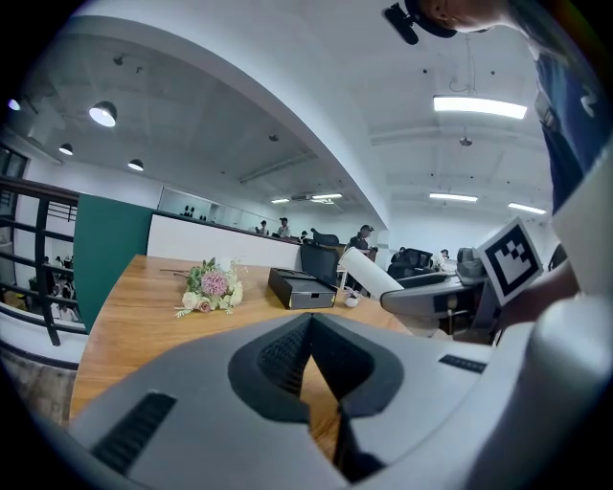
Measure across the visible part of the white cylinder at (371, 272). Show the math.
Actual size ≈ 3.3 cm
Opposite edges: (361, 284), (377, 266)
Apparent size = √((377 − 361)² + (284 − 266)²) = 24 px
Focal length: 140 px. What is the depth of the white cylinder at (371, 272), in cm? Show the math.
Depth = focal length × actual size / apparent size = 140 × 3.3 / 24 = 19.2 cm
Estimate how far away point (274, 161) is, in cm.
404.6
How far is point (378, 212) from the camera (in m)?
3.35
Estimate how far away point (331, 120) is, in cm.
152.4
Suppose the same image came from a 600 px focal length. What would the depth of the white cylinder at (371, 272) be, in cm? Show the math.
Depth = focal length × actual size / apparent size = 600 × 3.3 / 24 = 82.5 cm
